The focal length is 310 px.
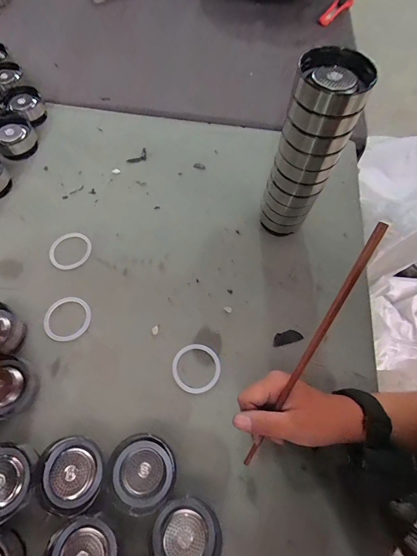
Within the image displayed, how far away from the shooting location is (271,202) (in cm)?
38.6

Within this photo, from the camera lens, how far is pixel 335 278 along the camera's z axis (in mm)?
407

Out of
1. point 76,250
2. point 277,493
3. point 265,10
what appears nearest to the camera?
point 277,493

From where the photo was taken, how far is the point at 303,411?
276mm

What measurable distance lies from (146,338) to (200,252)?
13.6cm

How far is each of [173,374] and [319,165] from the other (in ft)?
0.902

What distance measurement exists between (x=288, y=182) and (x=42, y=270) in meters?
0.331

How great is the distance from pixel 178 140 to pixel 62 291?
12.25 inches

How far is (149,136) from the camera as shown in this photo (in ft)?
1.634

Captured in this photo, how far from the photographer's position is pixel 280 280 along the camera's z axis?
410mm

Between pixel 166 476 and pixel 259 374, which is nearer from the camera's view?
pixel 166 476

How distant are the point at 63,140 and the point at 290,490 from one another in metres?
0.576

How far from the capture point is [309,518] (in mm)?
300

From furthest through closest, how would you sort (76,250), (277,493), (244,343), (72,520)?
(76,250)
(244,343)
(277,493)
(72,520)

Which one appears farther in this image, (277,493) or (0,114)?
(0,114)

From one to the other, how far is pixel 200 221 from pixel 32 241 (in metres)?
0.236

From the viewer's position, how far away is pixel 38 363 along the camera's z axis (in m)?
0.353

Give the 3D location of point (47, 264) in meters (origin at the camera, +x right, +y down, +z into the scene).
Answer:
(-0.218, -0.018, 0.412)

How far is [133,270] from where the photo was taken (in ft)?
1.345

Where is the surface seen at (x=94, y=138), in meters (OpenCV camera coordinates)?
(-0.188, -0.230, 0.504)

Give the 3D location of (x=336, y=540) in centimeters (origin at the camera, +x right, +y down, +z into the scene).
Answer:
(12.3, 25.3, 29.4)

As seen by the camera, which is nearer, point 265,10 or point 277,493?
point 277,493

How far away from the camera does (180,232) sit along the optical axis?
17.13 inches
